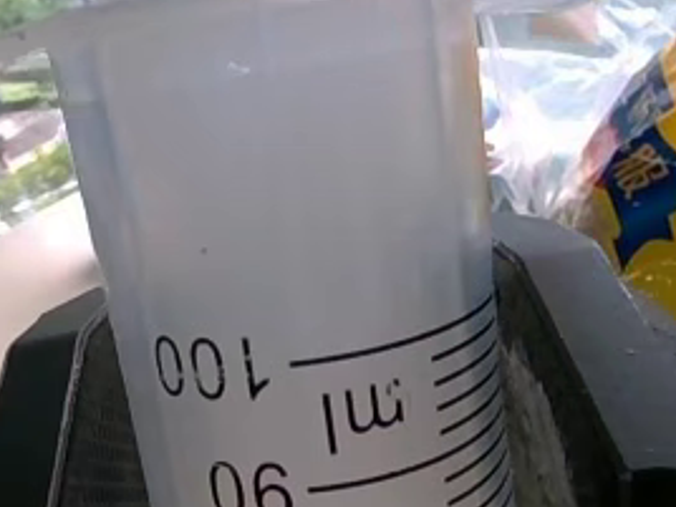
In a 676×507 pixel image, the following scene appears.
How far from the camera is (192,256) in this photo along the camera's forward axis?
7.8 cm

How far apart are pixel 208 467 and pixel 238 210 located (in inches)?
0.88

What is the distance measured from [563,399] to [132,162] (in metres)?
0.037

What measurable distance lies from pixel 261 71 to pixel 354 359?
0.077ft

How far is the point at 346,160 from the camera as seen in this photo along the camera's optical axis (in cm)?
7.7

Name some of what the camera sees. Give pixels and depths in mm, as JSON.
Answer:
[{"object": "marked barrel", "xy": [291, 389], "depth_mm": 80}]

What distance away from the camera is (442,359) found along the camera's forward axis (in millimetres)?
83

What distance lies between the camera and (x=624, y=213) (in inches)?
11.55

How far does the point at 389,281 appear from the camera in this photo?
8.0 cm

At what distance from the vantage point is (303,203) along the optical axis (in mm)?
76

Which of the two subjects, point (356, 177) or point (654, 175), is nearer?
point (356, 177)

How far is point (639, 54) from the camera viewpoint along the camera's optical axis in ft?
1.179

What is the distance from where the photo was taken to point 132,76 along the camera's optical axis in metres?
0.075

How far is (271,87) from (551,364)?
29 millimetres

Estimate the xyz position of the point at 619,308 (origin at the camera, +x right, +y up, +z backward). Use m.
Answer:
(0.021, -0.004, -0.080)

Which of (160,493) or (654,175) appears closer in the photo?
(160,493)

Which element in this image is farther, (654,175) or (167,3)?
(654,175)

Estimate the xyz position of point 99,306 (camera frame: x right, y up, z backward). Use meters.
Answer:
(-0.022, -0.005, -0.090)
